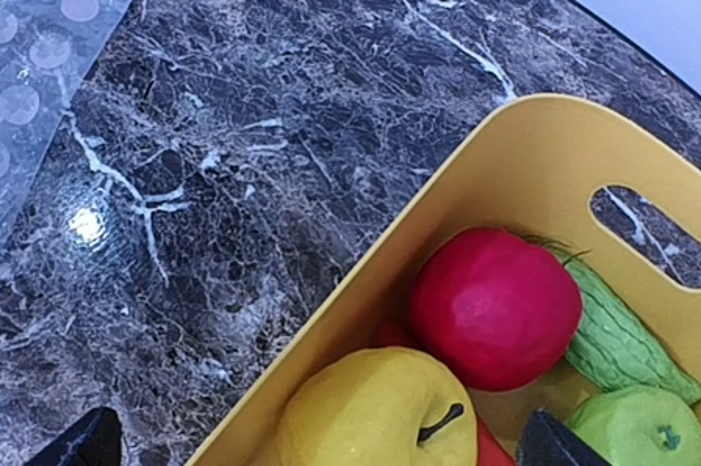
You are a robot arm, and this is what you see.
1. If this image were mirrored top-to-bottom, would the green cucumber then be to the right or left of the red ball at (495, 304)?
right
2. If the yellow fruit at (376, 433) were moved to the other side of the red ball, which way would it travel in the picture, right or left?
right
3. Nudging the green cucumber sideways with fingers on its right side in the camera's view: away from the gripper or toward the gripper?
toward the gripper
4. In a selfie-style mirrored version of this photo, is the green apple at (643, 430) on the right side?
no
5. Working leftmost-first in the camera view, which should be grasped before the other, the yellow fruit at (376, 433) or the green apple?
the yellow fruit
